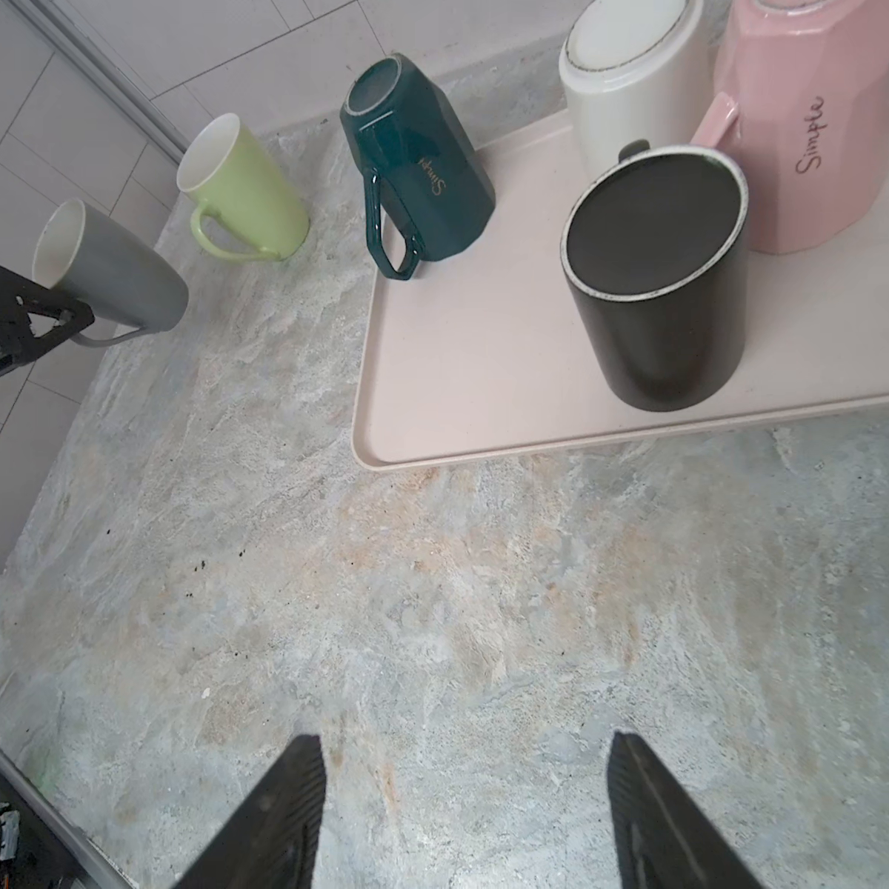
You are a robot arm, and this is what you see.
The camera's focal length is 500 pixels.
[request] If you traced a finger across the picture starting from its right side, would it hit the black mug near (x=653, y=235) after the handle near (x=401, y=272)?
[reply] no
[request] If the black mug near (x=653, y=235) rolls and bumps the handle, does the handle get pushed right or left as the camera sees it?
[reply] left
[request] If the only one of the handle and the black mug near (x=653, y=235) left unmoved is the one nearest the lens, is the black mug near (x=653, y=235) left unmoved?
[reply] yes
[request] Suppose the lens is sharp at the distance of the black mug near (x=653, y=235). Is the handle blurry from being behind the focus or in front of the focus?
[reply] behind the focus
